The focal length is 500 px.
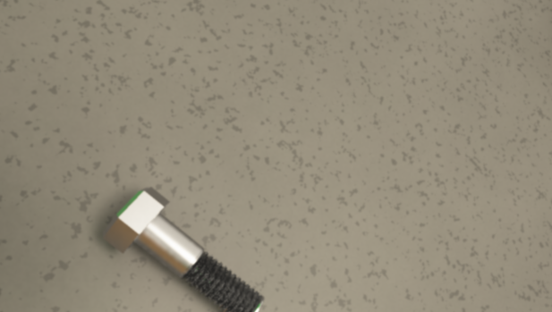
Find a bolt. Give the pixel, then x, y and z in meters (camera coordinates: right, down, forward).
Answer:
(181, 254), at (-0.019, 0.020, 0.102)

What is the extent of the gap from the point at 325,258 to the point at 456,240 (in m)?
0.044

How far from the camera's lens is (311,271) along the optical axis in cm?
12.2

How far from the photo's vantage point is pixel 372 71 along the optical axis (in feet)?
0.498

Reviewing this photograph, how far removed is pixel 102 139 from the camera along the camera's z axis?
0.115 metres

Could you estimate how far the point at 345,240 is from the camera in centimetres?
12.9

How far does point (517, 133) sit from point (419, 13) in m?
0.054

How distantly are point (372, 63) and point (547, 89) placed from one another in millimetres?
79

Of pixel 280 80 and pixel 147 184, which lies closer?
pixel 147 184

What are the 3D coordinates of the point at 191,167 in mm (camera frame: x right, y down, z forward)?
(-20, 3, 120)

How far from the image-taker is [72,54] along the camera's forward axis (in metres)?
0.119

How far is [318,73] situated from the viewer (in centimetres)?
14.4

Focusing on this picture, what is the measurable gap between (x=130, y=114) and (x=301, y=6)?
0.205ft

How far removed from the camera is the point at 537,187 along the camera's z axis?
16.2 cm

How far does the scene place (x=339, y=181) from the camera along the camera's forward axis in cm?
13.4

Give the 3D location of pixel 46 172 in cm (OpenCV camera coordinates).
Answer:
(-4.8, 0.4, 10.8)
